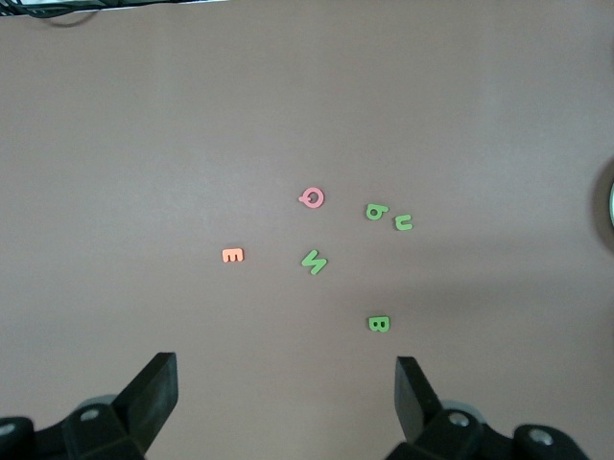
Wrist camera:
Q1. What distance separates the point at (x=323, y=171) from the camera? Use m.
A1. 0.60 m.

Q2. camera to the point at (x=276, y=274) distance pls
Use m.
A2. 0.61 m.

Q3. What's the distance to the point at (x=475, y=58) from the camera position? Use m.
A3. 0.58 m.

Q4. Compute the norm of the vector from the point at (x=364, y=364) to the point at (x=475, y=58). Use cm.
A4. 52 cm.

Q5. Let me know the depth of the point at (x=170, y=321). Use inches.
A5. 24 in.

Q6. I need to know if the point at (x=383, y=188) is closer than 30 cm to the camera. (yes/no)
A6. No.

